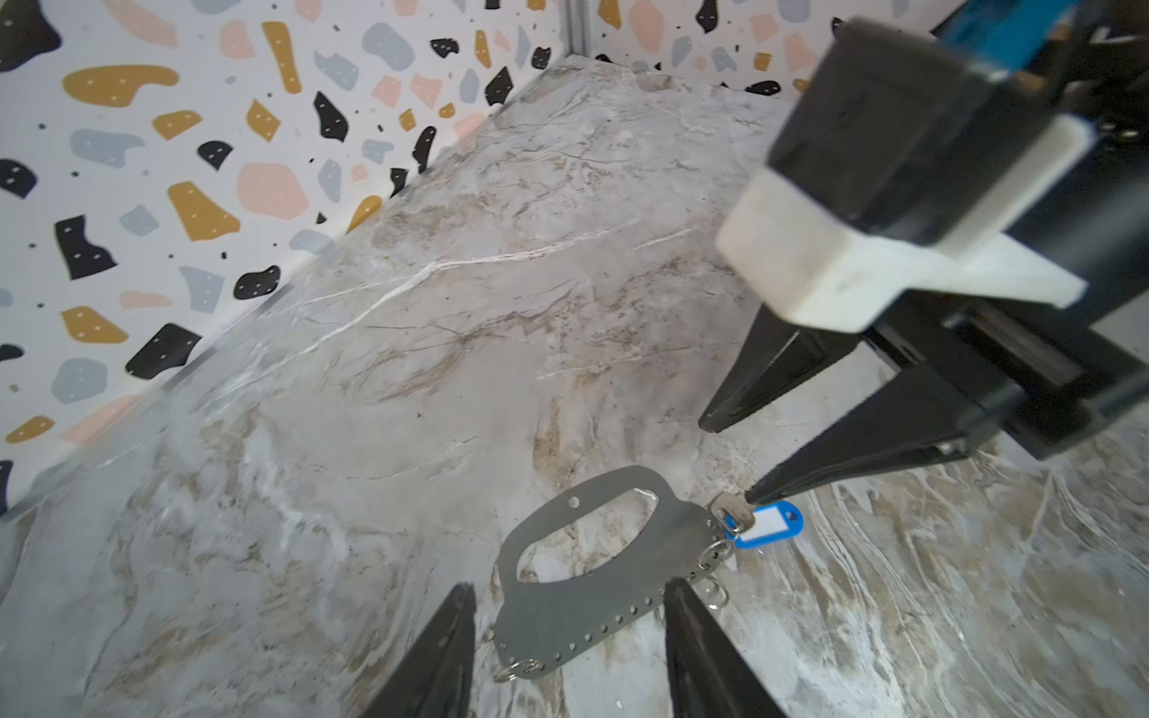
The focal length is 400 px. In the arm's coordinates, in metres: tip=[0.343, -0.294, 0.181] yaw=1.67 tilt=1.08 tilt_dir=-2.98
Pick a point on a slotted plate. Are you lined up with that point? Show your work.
Slotted plate: at (556, 619)
Spot straight below the gripper: (596, 651)
Offset right in the image ≈ -0.024 m
Offset up in the image ≈ 0.015 m
Image right, in the arm's axes = (cos(yaw), sin(yaw)) = (cos(1.67), sin(1.67)) = (-0.099, 0.995)
Image up, in the arm's axes = (-sin(yaw), cos(yaw)) = (-0.995, -0.099)
Move = offset right × image right + offset up × image up = -0.024 × (-0.099, 0.995) + 0.015 × (-0.995, -0.099) = (-0.013, -0.025) m
Goal = tip + move = (0.343, -0.294) + (-0.013, -0.025) = (0.330, -0.319) m
Length of the move = √((-0.013)² + (-0.025)²) = 0.028 m
Lined up (within 0.02 m)? 0.028 ≥ 0.02, so no
